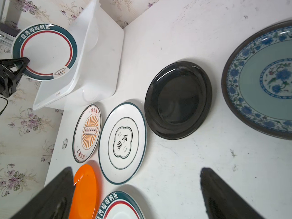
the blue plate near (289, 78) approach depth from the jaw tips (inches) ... 4.8
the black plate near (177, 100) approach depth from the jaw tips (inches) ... 8.1
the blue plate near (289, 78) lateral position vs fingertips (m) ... 0.206 to the right
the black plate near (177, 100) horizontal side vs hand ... right
